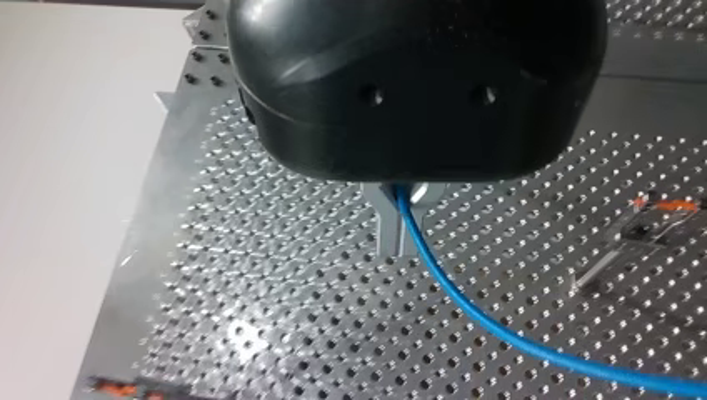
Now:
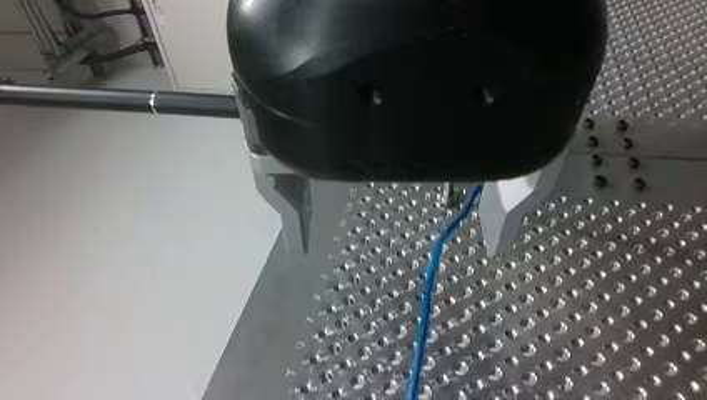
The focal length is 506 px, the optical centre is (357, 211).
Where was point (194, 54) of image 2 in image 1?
out of view
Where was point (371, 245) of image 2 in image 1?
[224, 166]
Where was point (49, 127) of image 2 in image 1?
out of view
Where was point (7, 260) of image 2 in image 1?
out of view
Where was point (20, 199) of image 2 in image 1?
out of view
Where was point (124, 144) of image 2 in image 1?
out of view
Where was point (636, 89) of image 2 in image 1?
out of view
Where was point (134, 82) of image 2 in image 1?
out of view
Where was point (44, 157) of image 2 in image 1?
out of view
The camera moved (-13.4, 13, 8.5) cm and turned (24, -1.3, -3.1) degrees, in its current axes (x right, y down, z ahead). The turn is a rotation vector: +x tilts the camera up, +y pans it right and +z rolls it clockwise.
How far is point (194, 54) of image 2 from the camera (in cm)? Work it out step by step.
In image 1: out of view, so can't triangulate
Depth by eye ~ 189.9 cm
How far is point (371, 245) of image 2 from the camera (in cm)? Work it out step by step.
In image 1: (224, 166)
Lens distortion: small
Without the rotation = (224, 166) rotated by (-24, 1.3, 3.1) degrees = (227, 377)
Parallax in x = 227 - 371 = -144 px
Pixels from centre = 227 - 357 = -130 px
Depth = (focal length * move right - pixels from centre * move ahead) / parallax = (506 * (-13.4) - (-130) * 8.5) / (-144) = (-6780.4 - (-1105)) / (-144) = -5675.4 / (-144) = 39.4 cm
